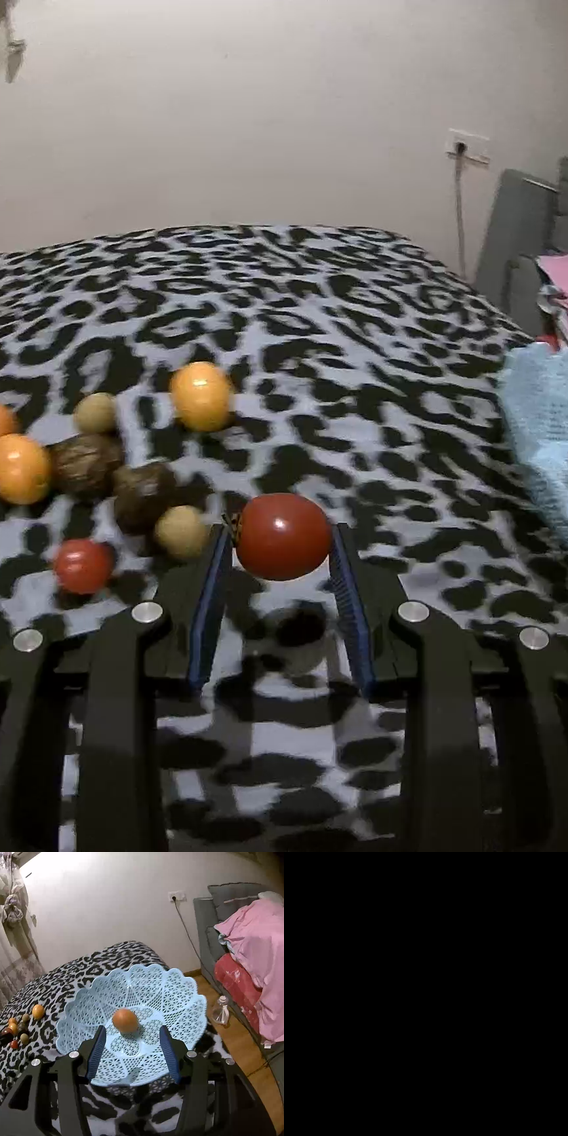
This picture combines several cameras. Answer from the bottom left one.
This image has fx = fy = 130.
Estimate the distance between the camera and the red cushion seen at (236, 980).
33.1 inches
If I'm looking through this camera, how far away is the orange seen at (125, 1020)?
7.4 inches
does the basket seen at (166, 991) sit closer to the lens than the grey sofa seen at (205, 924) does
yes
